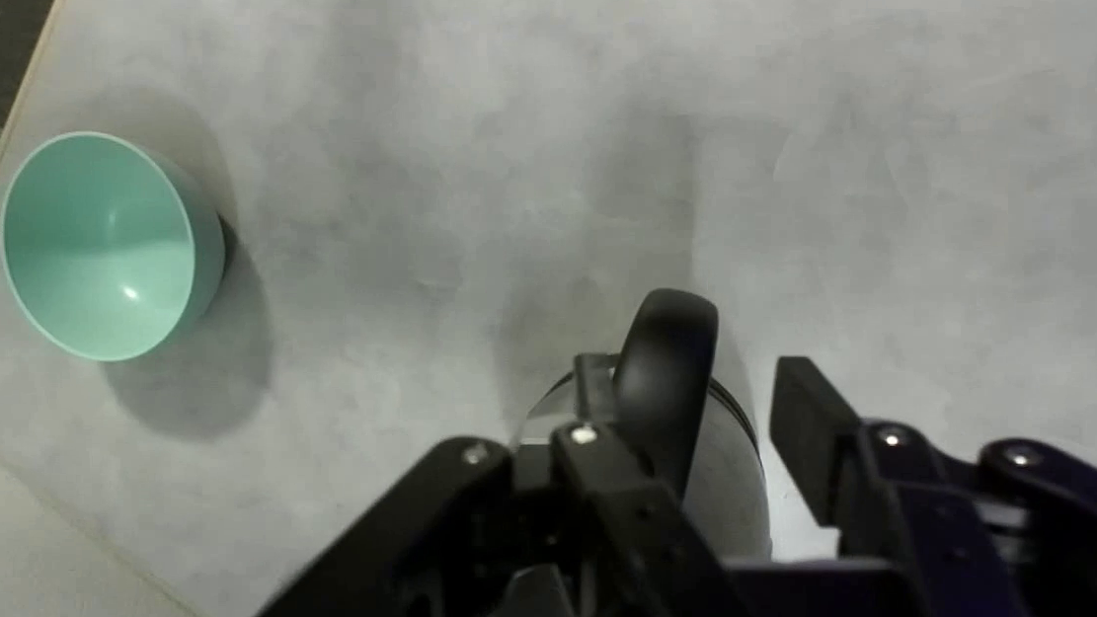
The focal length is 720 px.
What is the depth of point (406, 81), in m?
0.49
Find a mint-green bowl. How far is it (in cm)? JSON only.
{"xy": [96, 227], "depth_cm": 54.3}
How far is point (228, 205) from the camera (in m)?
0.54
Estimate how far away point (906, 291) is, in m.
0.45
